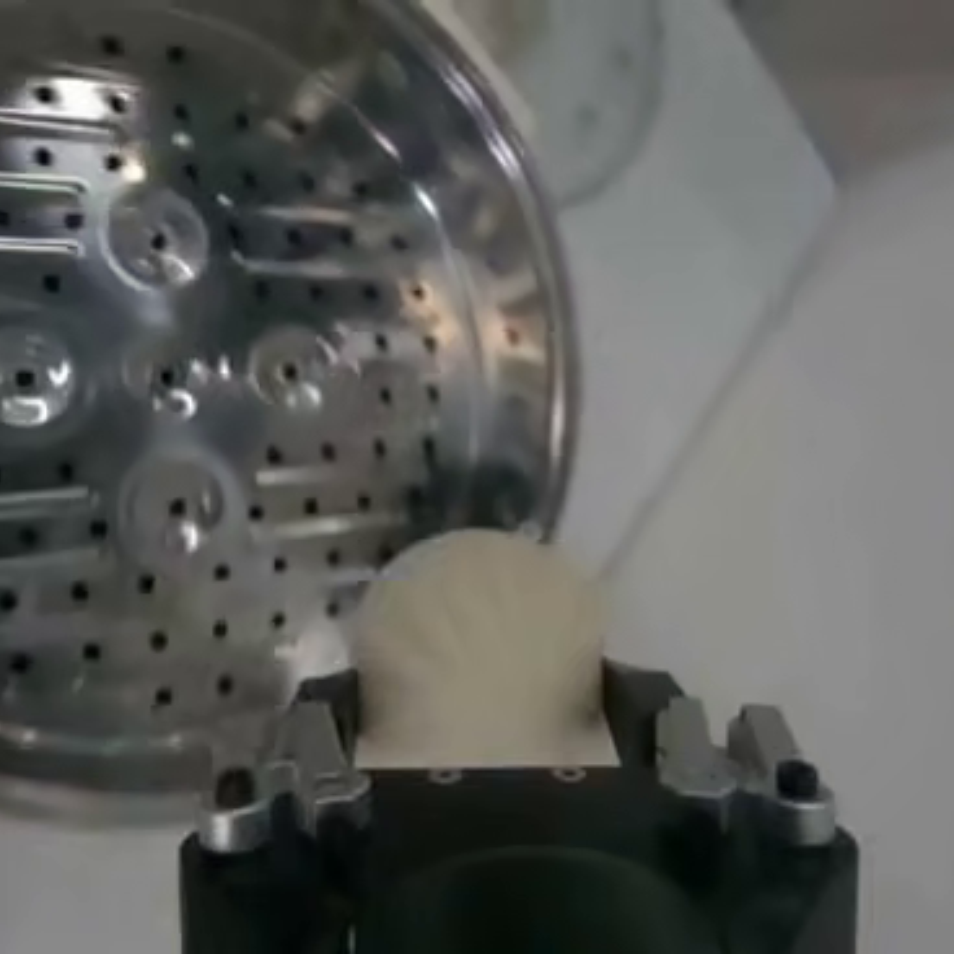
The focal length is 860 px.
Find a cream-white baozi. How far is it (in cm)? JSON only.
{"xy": [480, 639], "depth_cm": 22.0}
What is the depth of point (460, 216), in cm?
36.2
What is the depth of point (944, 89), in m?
0.785
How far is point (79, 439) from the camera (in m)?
0.317
